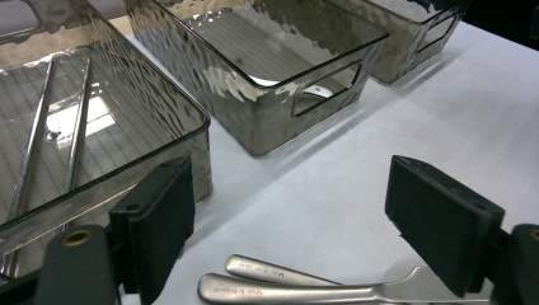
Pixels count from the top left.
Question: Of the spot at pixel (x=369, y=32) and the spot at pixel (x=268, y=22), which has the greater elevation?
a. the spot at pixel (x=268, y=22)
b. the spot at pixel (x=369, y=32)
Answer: b. the spot at pixel (x=369, y=32)

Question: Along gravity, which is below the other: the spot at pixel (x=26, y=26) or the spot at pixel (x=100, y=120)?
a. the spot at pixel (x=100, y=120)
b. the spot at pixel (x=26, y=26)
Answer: a. the spot at pixel (x=100, y=120)

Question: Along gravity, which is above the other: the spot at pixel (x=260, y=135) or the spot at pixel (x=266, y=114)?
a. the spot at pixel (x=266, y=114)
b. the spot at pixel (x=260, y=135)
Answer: a. the spot at pixel (x=266, y=114)

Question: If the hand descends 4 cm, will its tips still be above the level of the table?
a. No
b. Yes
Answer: b. Yes

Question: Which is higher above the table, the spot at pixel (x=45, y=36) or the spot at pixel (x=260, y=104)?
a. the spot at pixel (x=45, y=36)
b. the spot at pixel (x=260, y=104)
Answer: b. the spot at pixel (x=260, y=104)

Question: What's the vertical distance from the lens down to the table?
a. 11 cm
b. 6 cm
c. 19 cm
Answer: c. 19 cm

